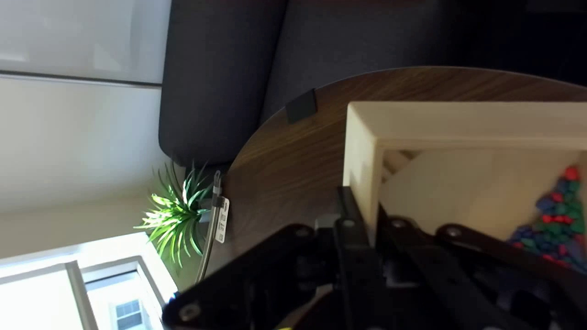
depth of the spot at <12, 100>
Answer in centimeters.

129.9 centimeters

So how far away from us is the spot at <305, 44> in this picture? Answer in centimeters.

127.7 centimeters

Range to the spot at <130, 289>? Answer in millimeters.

1917 millimeters

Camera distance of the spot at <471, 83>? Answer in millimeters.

260 millimeters

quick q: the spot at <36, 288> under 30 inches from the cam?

No

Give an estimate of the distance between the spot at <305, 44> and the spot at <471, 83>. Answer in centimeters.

109.9 centimeters

